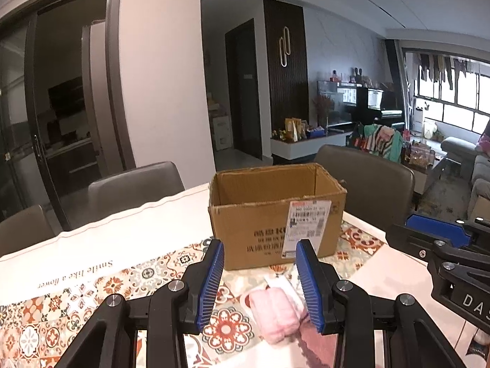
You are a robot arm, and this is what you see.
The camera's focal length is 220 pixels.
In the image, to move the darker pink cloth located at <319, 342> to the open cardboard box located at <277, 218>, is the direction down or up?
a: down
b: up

b

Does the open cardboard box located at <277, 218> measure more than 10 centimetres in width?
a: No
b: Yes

b

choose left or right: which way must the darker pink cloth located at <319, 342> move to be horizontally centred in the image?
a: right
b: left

b

